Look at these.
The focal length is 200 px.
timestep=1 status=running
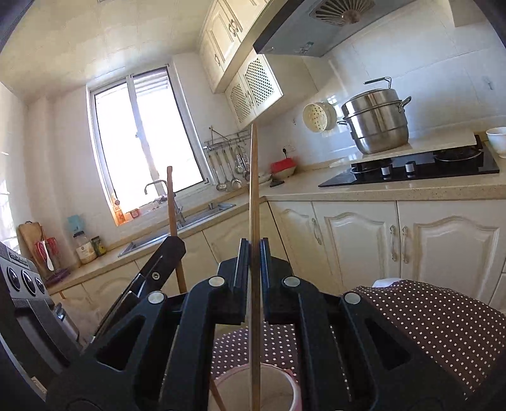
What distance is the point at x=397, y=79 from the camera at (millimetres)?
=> 667 mm
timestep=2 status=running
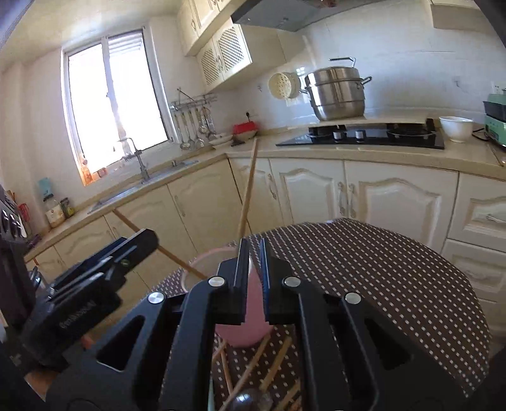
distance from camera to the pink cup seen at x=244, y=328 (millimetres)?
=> 177 mm
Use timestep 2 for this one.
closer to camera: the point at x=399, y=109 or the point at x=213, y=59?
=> the point at x=399, y=109
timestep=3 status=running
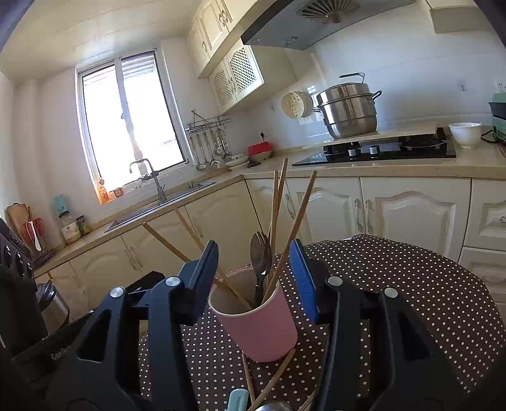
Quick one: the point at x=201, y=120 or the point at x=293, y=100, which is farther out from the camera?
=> the point at x=201, y=120
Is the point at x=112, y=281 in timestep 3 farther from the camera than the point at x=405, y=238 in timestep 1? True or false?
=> true
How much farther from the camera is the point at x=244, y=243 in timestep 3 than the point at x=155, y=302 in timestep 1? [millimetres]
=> 1248 mm
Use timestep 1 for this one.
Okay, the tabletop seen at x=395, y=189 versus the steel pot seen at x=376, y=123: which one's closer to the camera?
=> the tabletop
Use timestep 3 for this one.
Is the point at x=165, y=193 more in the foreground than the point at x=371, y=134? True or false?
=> false
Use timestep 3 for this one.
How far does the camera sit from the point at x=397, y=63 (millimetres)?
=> 641 mm
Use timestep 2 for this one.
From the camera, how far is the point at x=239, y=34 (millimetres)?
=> 975 mm
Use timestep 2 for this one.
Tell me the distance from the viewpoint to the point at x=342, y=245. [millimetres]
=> 319 mm
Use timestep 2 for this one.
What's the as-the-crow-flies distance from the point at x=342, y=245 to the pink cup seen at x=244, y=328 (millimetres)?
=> 229 mm
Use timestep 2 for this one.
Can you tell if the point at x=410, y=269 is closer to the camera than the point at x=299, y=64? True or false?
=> true
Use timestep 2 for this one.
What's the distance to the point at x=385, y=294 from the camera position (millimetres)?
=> 195 mm
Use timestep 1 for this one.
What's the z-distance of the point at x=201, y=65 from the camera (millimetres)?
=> 1596 mm
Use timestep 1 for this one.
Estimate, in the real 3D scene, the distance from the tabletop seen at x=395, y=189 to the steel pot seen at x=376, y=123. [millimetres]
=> 319 mm
